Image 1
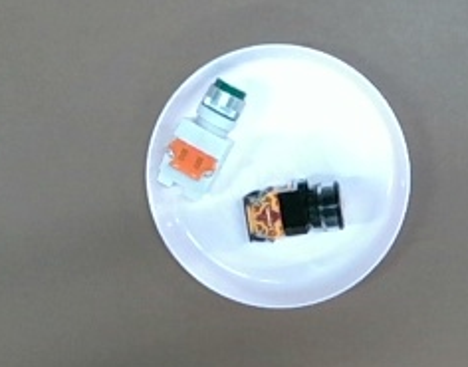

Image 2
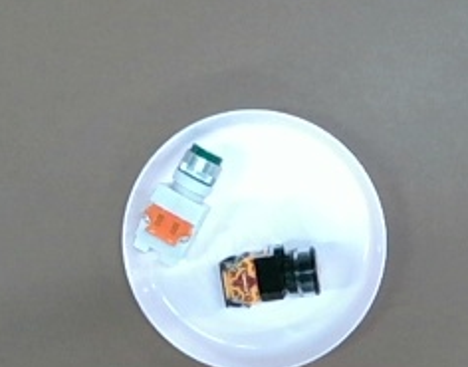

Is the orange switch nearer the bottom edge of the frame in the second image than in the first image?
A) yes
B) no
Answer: A
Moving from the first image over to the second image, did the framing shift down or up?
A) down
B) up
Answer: B
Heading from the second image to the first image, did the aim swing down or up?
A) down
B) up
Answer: A
